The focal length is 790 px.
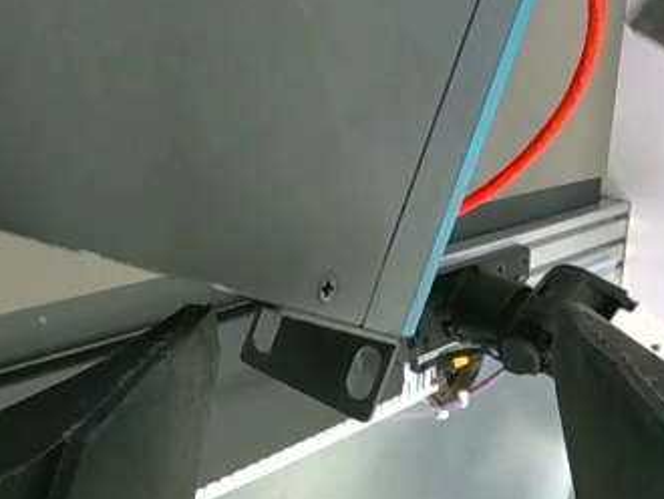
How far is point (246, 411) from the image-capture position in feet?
1.86

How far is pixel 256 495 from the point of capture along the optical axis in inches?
23.49

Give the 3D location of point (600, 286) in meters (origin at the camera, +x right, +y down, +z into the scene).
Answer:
(0.212, 0.029, 0.610)

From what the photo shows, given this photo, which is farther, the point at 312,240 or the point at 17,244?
the point at 17,244

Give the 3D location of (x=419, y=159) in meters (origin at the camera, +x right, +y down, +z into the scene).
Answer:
(0.018, -0.018, 0.160)

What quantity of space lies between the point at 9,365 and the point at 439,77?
0.37m

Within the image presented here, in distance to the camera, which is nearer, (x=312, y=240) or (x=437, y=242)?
(x=312, y=240)

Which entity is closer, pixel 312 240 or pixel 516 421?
pixel 312 240

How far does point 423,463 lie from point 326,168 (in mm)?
642

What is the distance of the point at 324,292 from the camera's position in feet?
0.49

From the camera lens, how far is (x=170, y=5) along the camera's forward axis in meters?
0.11

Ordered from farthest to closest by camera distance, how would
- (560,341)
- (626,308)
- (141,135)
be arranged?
(626,308) → (560,341) → (141,135)

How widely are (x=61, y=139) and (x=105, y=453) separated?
0.133 ft

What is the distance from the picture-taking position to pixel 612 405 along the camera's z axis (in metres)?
0.11

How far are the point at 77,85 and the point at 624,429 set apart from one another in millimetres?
85

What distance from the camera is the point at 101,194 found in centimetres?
11.0

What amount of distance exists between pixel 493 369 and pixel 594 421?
0.68 m

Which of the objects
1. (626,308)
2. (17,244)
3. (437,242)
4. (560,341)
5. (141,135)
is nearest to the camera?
(141,135)

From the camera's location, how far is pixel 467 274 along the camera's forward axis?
683 mm

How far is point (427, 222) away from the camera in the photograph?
167mm

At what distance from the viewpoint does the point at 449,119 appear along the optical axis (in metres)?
0.16

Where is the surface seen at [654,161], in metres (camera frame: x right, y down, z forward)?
(0.369, -0.100, 0.871)

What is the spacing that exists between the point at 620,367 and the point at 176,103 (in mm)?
73
